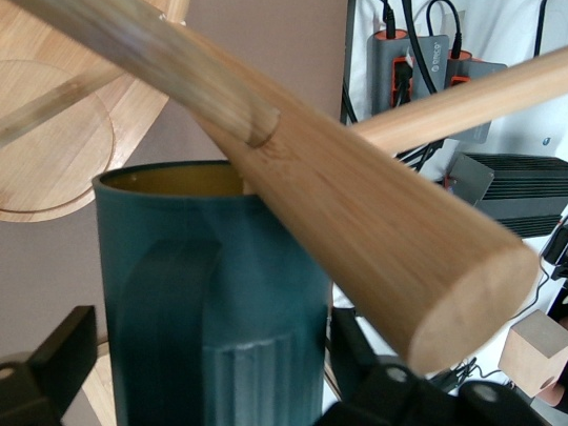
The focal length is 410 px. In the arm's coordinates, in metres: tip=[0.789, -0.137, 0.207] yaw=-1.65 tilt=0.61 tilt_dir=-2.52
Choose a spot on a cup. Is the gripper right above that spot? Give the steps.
Cup: at (215, 269)
Where the gripper would land: (119, 139)
Offset right in the image ≈ -0.008 m, after correcting for the viewing angle (in raw pixels, the point is right of the landing spot)
Offset up in the image ≈ 0.066 m, after correcting for the viewing angle (in raw pixels, the point is below the landing spot)
Image right, in the arm's axes = (cos(yaw), sin(yaw)) = (cos(-1.65), sin(-1.65)) = (-0.079, -0.997)
Image up, in the arm's axes = (-sin(yaw), cos(yaw)) = (0.997, -0.079)
Move = offset right × image right + offset up × image up = -0.008 × (-0.079, -0.997) + 0.066 × (0.997, -0.079) = (0.066, 0.003) m
Goal = tip + move = (0.789, -0.137) + (0.066, 0.003) = (0.855, -0.134) m
Distance to move = √(0.066² + 0.003²) = 0.066 m
Lined up (within 0.02 m)? 0.066 ≥ 0.02, so no
